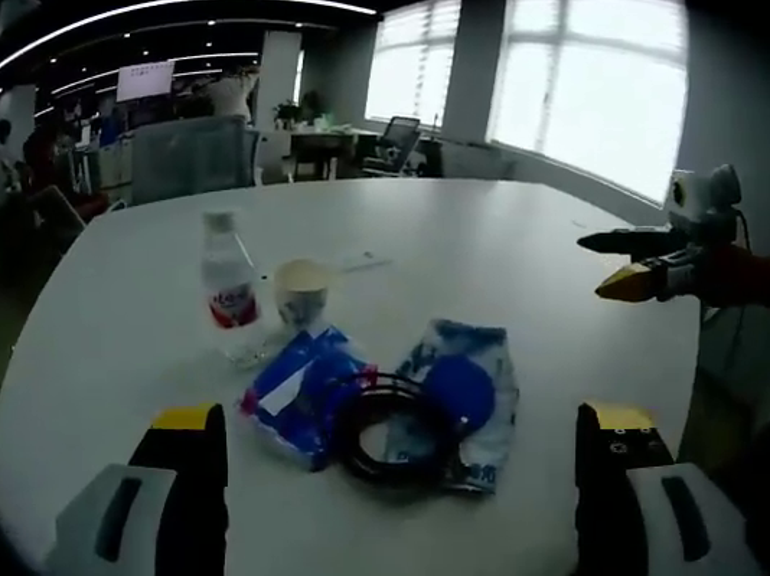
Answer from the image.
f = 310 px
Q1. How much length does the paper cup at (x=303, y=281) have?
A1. 0.085m.

